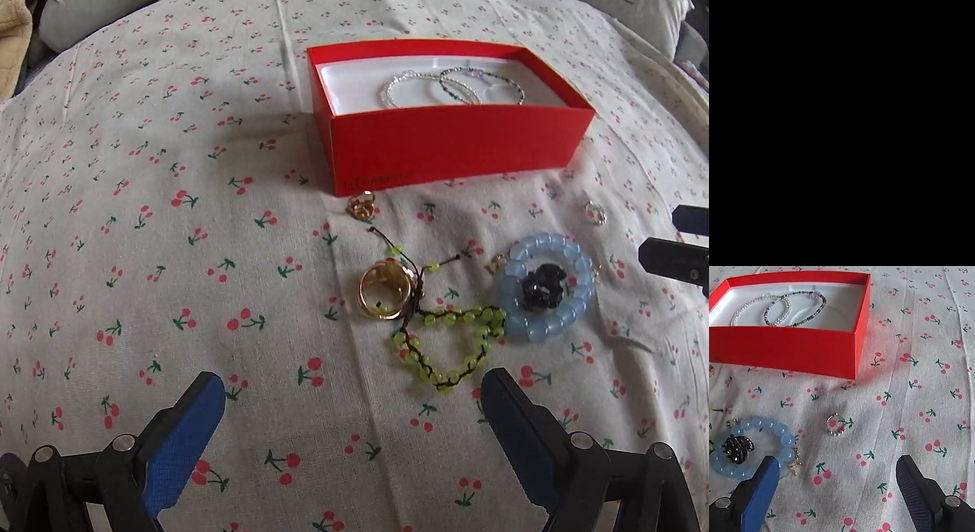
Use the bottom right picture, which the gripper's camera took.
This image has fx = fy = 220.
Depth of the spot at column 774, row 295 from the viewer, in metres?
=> 0.214 metres
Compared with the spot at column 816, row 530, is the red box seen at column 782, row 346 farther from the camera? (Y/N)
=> Y
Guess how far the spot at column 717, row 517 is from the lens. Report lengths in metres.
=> 0.061 metres
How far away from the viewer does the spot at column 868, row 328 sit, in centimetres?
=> 22.6 centimetres
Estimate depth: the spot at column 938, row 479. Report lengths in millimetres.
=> 147 millimetres
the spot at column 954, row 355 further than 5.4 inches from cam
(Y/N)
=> Y
